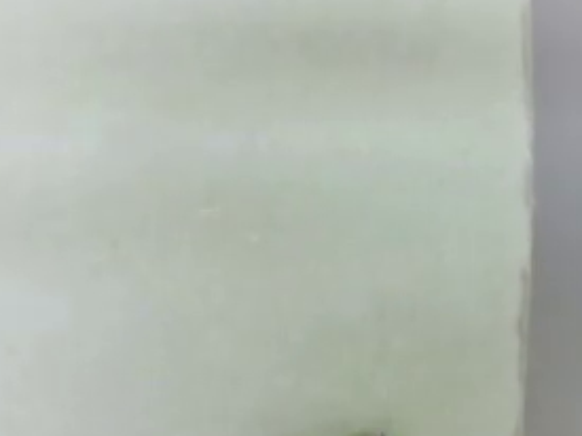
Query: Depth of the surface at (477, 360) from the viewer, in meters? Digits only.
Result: 0.128
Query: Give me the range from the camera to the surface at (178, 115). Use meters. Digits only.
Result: 0.121
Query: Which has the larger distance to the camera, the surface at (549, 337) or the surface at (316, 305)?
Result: surface at (549, 337)
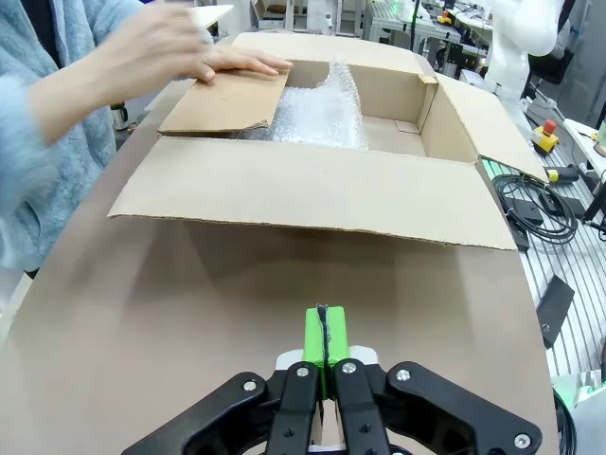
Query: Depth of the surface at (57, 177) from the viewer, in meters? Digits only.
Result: 0.401
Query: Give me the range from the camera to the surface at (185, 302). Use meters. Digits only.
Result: 0.324
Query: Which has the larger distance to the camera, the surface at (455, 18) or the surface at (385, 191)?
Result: surface at (455, 18)
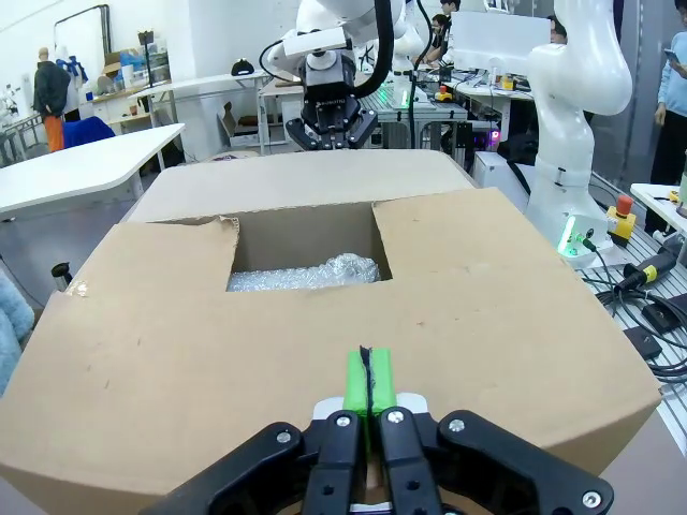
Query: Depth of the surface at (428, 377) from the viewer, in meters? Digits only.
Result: 0.164
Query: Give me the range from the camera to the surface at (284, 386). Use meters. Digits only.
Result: 0.157
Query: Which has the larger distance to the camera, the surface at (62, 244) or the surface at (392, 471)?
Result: surface at (62, 244)
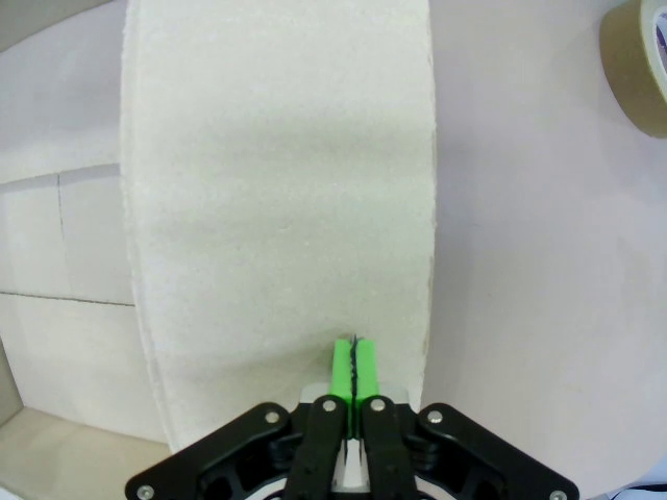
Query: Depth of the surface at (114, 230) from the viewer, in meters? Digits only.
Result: 0.219
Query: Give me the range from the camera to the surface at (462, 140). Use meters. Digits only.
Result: 0.204
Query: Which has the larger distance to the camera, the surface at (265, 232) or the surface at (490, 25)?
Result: surface at (490, 25)
